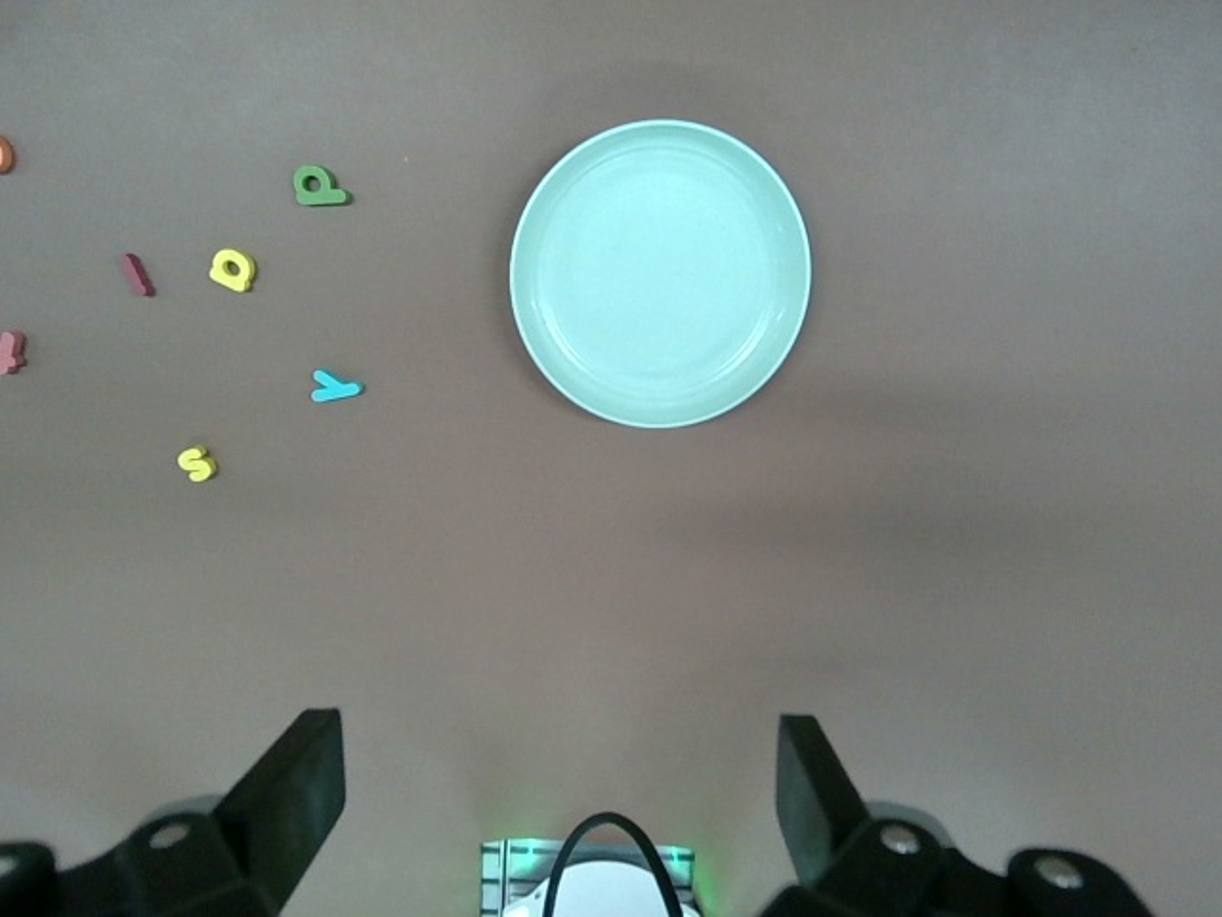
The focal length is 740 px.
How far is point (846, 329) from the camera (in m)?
0.523
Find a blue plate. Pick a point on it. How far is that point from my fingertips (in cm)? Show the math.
Where the fingertips would meet: pixel (567, 730), depth ~ 16.4 cm
Blue plate: pixel (659, 266), depth ~ 50.4 cm
Forward = object depth - fingertip depth = 50.4 - 16.4 = 34.0 cm
Right of the fingertips ~ 4.1 cm
Down from the fingertips ~ -19.3 cm
Total distance = sqrt(forward**2 + right**2 + down**2) = sqrt(34.0**2 + 4.1**2 + (-19.3)**2) = 39.3 cm
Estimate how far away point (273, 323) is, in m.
0.516
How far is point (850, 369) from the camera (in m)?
0.533
